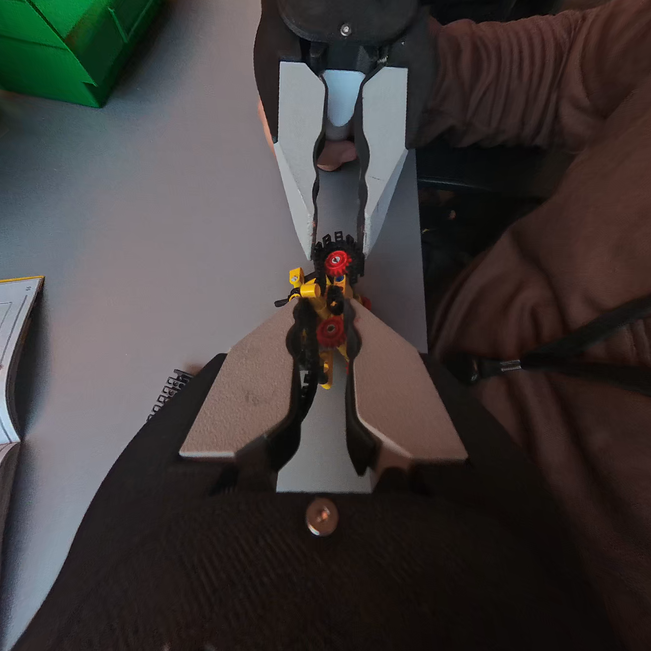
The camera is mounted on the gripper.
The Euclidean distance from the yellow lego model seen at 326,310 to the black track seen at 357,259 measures 4 centimeters.
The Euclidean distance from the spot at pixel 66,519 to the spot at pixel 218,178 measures 27 centimeters.
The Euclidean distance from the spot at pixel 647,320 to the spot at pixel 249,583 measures 23 centimeters.
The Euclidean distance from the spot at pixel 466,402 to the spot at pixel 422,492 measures 3 centimeters.
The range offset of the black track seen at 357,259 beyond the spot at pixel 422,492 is 10 centimeters.
